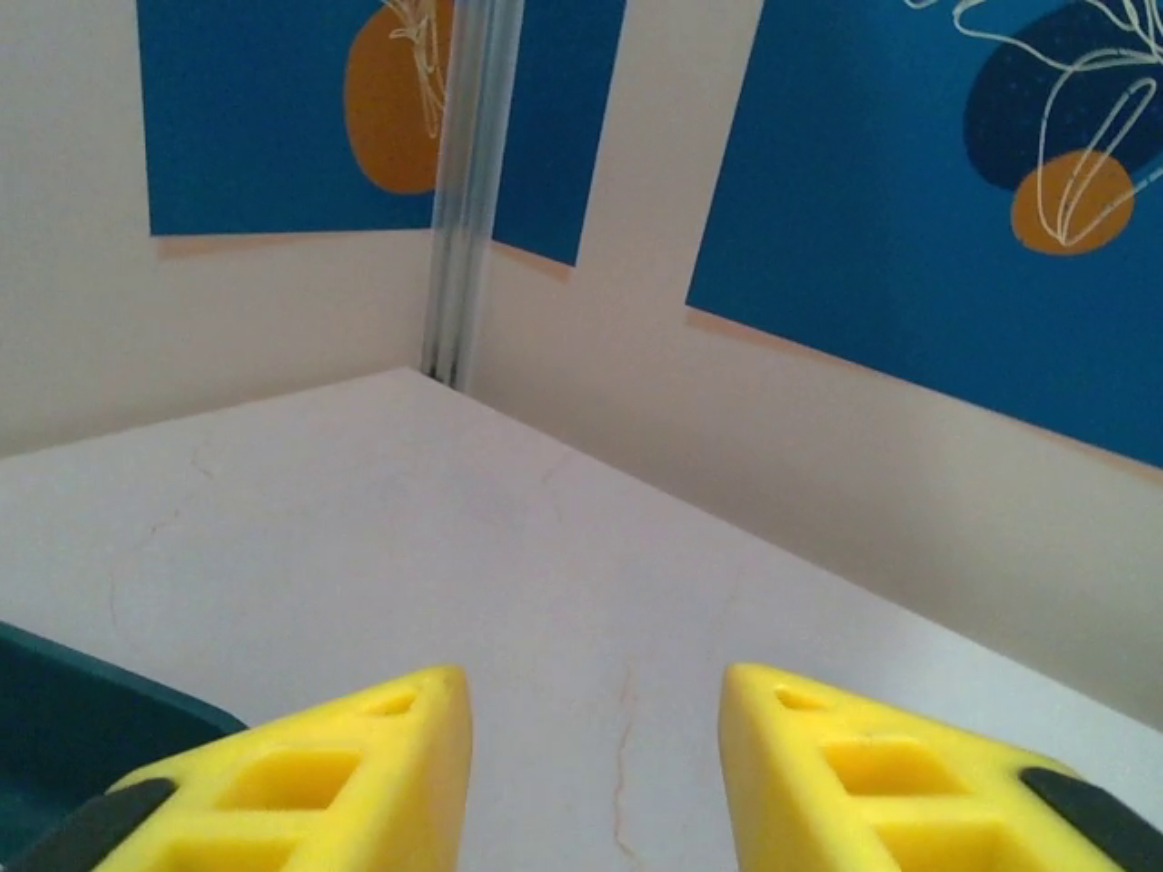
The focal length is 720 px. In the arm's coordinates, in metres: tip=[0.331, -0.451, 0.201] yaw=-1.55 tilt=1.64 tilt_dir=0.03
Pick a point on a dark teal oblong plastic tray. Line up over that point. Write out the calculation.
Dark teal oblong plastic tray: pixel (82, 722)
Going straight down, the gripper lands: below the image
Gap right in the image ~ -0.141 m
Gap up in the image ~ 0.103 m
Image right, in the arm's axes = (cos(yaw), sin(yaw)) = (cos(-1.55), sin(-1.55)) = (0.021, -1.000)
Image up, in the arm's axes = (-sin(yaw), cos(yaw)) = (1.000, 0.021)
Move = gap right * image right + gap up * image up = -0.141 * (0.021, -1.000) + 0.103 * (1.000, 0.021) = (0.100, 0.143) m
Target = tip + move = (0.331, -0.451) + (0.100, 0.143) = (0.431, -0.308) m
Distance to move = sqrt(0.100**2 + 0.143**2) = 0.174 m
Already lined up (within 0.02 m)? 0.174 >= 0.02, so no
